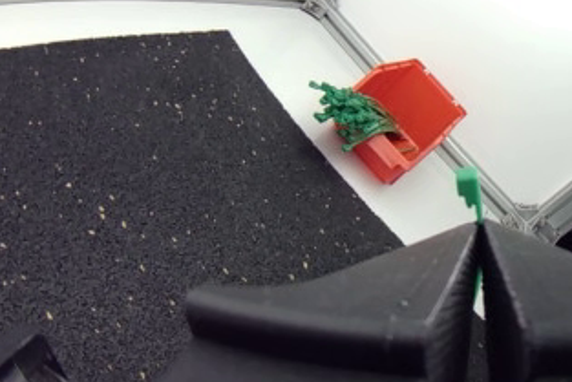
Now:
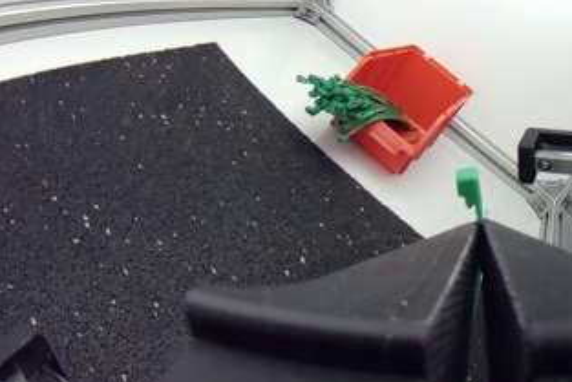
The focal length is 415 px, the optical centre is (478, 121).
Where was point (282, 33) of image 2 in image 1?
[287, 25]
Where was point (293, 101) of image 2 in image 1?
[302, 104]
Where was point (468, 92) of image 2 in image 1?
[462, 112]
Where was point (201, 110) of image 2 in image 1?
[213, 103]
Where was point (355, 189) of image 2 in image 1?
[352, 197]
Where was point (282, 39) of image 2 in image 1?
[286, 31]
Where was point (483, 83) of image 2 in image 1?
[476, 105]
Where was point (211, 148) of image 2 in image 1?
[222, 145]
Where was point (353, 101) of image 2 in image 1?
[362, 114]
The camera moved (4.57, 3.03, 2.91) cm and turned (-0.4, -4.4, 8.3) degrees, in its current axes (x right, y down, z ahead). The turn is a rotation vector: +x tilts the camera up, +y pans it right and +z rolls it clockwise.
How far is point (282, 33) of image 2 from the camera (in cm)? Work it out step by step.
Same point in image 1: (287, 25)
Lens distortion: too large to triangulate
Depth by eye ≈ 71.8 cm
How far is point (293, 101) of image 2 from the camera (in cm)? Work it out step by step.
Same point in image 1: (302, 104)
Lens distortion: too large to triangulate
Depth by eye ≈ 56.9 cm
